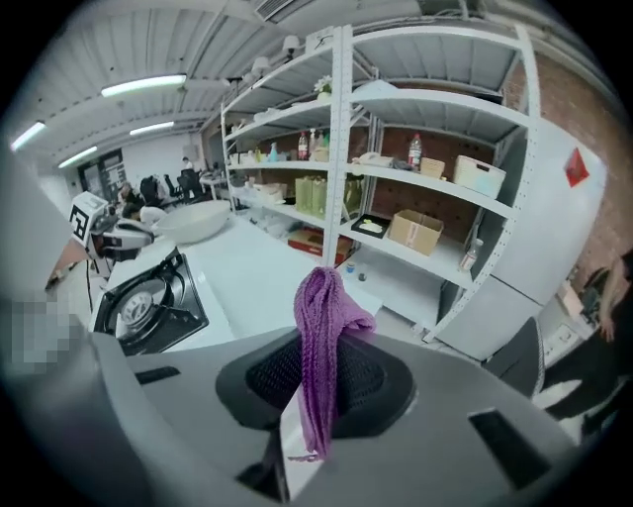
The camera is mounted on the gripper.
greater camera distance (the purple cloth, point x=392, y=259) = point x=392, y=259
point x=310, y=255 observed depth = 147.0 centimetres
